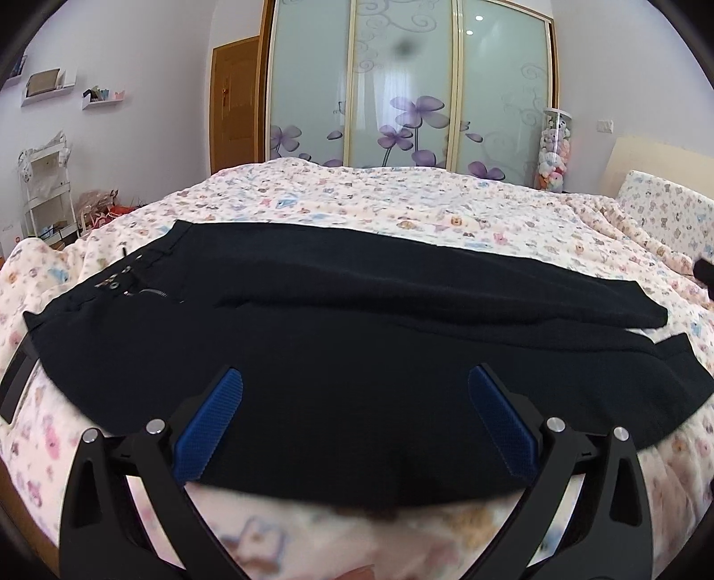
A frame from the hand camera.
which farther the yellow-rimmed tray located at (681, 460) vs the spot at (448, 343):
Yellow-rimmed tray not visible
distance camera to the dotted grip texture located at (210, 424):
7.6 centimeters
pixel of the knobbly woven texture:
No knobbly woven texture in view
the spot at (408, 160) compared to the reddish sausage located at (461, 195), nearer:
Not in the image
